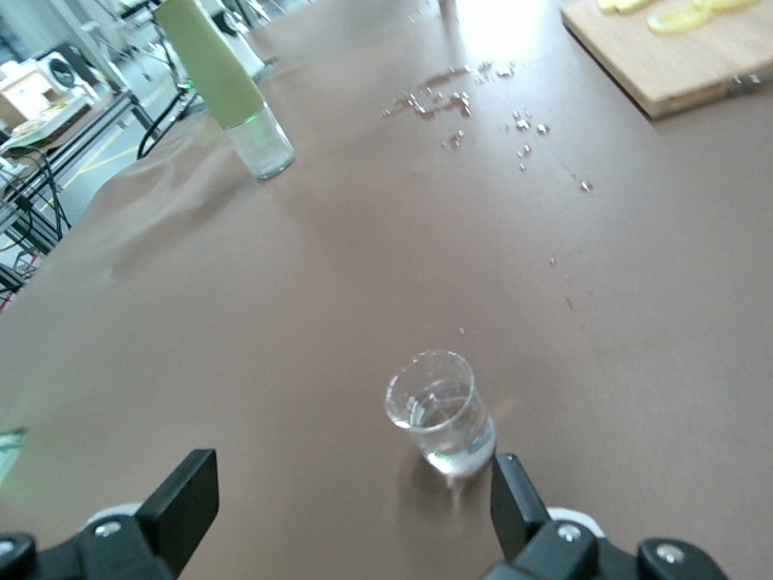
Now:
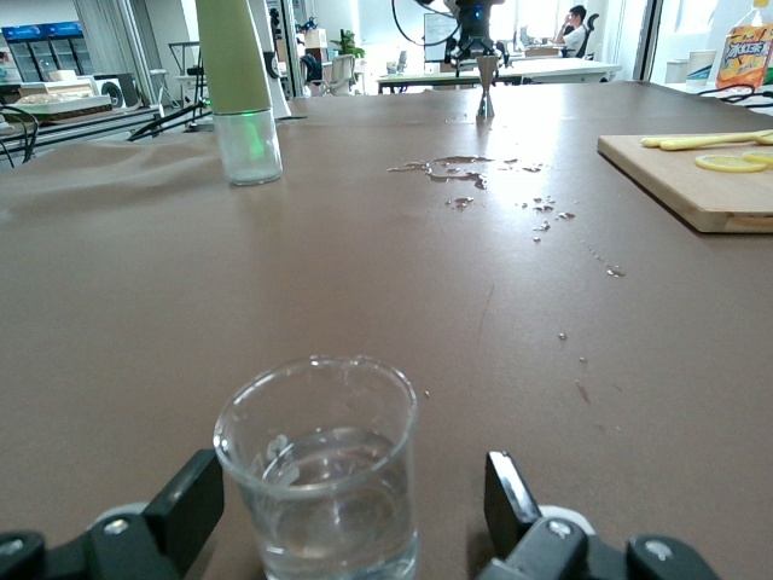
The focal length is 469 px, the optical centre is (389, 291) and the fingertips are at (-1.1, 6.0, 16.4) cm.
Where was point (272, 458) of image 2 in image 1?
[410, 409]
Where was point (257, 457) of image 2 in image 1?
[405, 412]
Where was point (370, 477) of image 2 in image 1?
[463, 410]
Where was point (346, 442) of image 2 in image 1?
[441, 386]
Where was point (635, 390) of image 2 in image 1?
[604, 292]
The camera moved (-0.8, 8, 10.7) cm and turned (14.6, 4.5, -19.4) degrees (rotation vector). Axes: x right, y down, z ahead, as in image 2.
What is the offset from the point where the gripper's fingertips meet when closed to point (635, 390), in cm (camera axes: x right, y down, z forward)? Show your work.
Same point in image 1: (604, 292)
Lens distortion: small
Corrected for the turn = (604, 292) rotated by (-14.6, -4.5, 19.4) degrees = (538, 478)
Parallax in x = 538 − 635 = -97 px
Pixels from centre = 538 − 389 = 149 px
Depth = (focal length × move right − pixels from centre × move ahead) ÷ parallax = (469 × (-0.8) − 149 × 10.7) ÷ (-97) = (-375.2 − 1594.3) ÷ (-97) = -1969.5 ÷ (-97) = 20.3 cm
Right of the camera = (x − centre x) × depth ÷ focal length = (635 − 389) × 20.3 ÷ 469 = 10.6 cm
Down from the camera = (y − centre y) × depth ÷ focal length = (390 − 291) × 20.3 ÷ 469 = 4.3 cm
Offset = (right, down, depth) − fingertips = (10.6, 4.3, 20.3) − (-1.1, 6.0, 16.4) = (11.7, -1.7, 3.9) cm
Is that point where the fingertips would close? no
